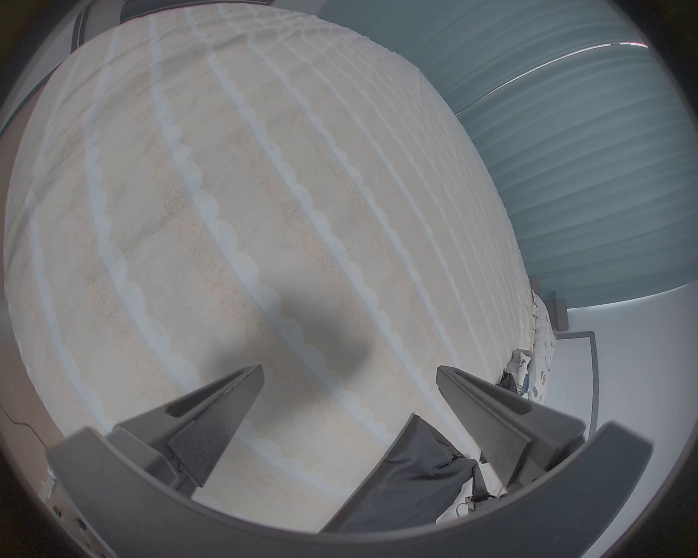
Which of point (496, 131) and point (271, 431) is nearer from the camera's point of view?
point (271, 431)

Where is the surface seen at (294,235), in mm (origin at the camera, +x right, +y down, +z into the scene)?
(-44, -36, 149)

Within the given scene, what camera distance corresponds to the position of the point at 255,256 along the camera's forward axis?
5.11 inches

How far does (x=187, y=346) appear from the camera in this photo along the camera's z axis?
94 millimetres

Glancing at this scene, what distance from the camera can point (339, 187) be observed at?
183 mm

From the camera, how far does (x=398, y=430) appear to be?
17.7 centimetres

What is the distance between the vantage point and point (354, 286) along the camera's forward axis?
17.4 cm

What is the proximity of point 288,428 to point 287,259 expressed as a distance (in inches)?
5.27

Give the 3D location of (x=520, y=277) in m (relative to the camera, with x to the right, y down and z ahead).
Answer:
(0.836, -0.009, 0.716)

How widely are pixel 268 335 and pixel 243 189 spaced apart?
0.115 metres

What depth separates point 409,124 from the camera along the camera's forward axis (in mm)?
315

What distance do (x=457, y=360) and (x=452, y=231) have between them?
221mm

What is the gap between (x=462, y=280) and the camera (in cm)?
30.2

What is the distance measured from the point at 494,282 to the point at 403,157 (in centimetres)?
39.4

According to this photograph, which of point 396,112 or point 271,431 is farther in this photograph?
point 396,112

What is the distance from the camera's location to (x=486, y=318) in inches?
13.91

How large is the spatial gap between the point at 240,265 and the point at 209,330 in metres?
0.050

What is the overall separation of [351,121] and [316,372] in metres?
0.303

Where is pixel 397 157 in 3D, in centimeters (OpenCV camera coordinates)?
(7.5, -18.9, 25.5)

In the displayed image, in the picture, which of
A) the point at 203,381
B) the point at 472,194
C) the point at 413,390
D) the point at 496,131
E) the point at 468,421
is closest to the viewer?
the point at 468,421

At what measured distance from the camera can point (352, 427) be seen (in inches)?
5.82

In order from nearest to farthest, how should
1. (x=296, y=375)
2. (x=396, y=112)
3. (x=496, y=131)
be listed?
(x=296, y=375) → (x=396, y=112) → (x=496, y=131)
